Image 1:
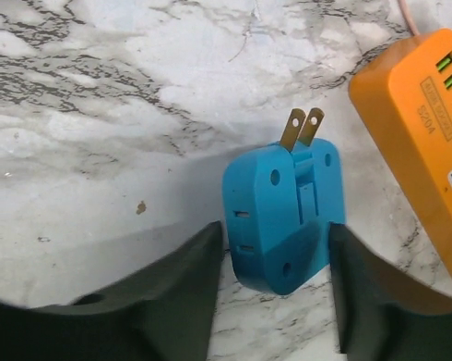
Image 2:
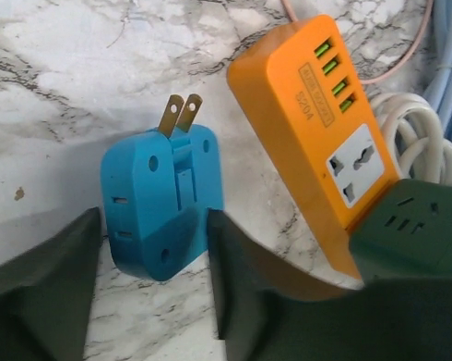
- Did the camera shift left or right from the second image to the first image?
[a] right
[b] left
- [b]
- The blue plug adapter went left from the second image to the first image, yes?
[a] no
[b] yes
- [a]
